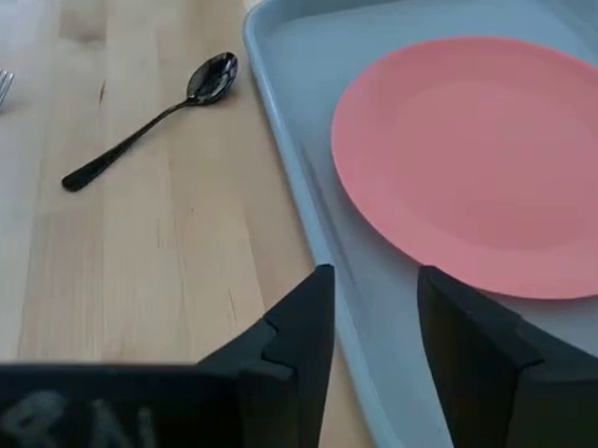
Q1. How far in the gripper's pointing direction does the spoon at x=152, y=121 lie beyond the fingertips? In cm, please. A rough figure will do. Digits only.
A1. 23

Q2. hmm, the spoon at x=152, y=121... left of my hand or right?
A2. left

